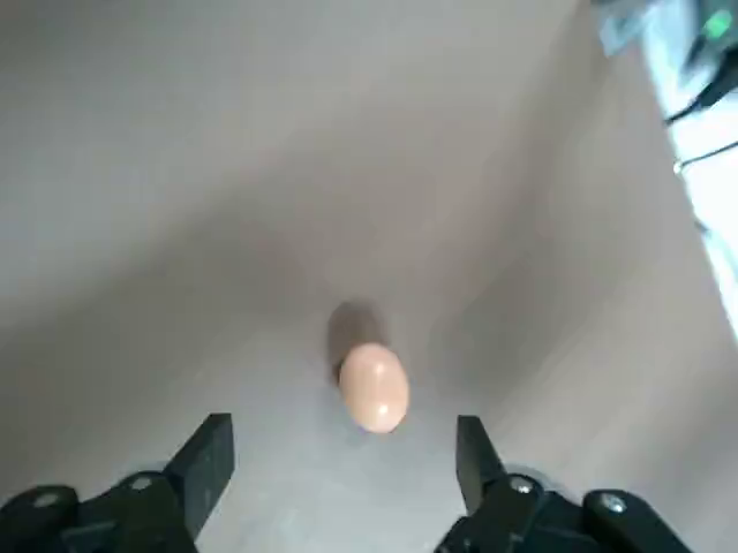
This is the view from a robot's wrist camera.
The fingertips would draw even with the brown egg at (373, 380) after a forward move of 10.3 cm.
